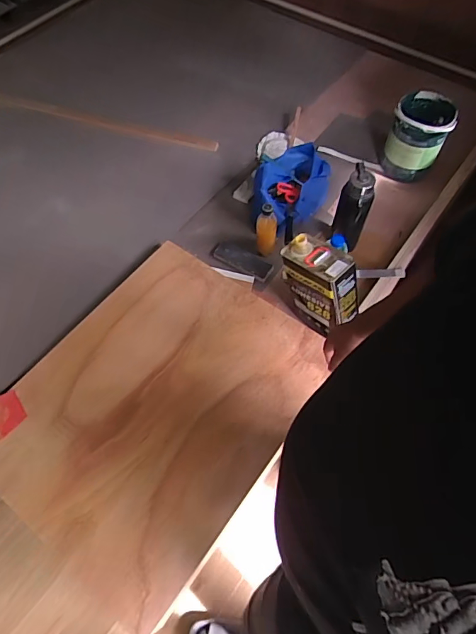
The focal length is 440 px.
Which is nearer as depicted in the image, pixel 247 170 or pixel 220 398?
pixel 220 398

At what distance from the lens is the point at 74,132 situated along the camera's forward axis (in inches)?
62.35

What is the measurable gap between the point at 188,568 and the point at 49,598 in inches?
22.62

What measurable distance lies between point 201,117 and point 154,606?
5.076 feet

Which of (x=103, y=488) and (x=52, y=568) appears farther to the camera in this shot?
(x=52, y=568)

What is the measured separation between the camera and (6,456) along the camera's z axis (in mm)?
946

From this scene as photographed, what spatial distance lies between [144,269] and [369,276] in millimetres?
602

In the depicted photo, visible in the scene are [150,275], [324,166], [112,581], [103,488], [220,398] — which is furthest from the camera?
[324,166]

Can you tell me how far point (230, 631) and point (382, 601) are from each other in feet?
3.519

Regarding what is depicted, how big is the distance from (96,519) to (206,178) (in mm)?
1127

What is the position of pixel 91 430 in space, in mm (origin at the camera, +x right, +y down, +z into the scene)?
(-339, 262, 1030)

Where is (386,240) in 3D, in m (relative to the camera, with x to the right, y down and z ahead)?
(0.437, -0.225, 1.292)

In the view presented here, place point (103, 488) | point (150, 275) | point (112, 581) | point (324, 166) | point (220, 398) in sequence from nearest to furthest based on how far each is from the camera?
point (112, 581), point (103, 488), point (220, 398), point (150, 275), point (324, 166)

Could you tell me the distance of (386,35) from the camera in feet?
5.209

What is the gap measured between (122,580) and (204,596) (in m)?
0.432

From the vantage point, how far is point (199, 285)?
118.8cm

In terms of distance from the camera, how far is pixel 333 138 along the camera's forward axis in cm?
143.5

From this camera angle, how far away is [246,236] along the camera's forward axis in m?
1.306

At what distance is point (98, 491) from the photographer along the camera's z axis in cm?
94.1

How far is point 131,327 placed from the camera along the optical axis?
1126 millimetres

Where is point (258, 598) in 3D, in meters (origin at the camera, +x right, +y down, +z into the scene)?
(0.035, 0.471, 0.755)

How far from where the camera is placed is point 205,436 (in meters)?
0.970

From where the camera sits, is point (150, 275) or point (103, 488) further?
point (150, 275)
